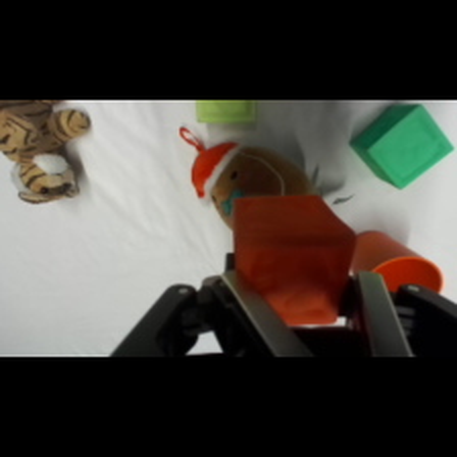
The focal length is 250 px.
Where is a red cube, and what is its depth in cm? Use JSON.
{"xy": [290, 256], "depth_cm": 11.2}
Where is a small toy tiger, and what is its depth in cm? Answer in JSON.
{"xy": [39, 147], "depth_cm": 27.1}
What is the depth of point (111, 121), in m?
0.291
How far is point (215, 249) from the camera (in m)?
0.350
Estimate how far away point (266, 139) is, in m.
0.285
